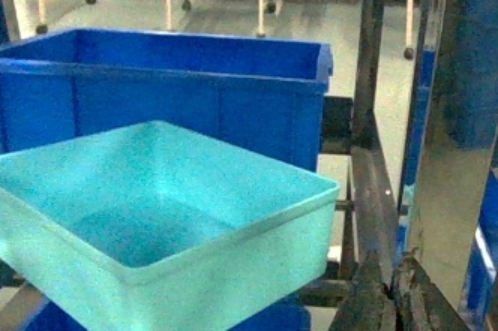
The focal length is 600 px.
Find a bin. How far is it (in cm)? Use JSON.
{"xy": [143, 222], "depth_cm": 73.5}
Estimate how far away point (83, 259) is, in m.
0.49
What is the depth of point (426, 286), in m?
0.09
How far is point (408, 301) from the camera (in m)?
0.09
